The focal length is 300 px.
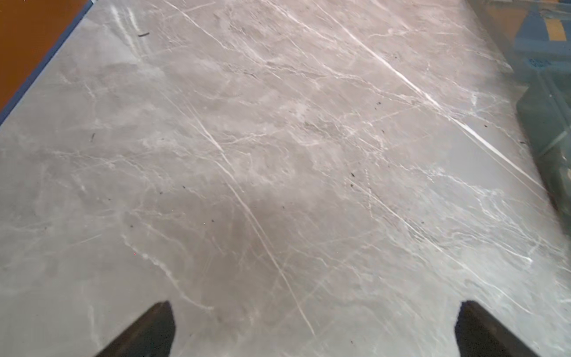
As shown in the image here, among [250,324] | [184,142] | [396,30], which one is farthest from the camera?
[396,30]

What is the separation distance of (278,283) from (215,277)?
42mm

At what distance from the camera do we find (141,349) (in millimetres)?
87

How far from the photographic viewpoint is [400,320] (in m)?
0.20

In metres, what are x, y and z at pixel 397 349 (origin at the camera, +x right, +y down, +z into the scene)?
(0.071, 0.100, 0.189)

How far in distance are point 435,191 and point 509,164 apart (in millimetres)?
81

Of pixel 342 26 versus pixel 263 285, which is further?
pixel 342 26

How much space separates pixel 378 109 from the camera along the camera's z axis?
0.28 metres

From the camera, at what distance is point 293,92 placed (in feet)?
0.95

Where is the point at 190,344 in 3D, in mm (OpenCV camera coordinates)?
(-56, 93, 196)

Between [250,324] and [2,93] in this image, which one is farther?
[2,93]

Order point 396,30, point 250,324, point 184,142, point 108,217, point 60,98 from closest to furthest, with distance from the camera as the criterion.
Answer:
point 250,324 → point 108,217 → point 184,142 → point 60,98 → point 396,30

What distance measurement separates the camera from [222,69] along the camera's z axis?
30.6 centimetres

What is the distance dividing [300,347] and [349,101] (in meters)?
0.20

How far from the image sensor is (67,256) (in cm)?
22.3

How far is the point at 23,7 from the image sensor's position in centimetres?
32.5

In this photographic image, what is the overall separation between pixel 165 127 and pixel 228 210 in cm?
9.7

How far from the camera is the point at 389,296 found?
203mm

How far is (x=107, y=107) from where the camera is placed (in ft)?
0.93

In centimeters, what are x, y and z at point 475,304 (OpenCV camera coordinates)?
(6.0, 3.7, 9.0)

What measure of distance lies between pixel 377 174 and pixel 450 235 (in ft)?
0.23

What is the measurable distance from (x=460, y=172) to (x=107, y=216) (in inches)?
11.20

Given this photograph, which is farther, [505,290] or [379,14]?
[379,14]
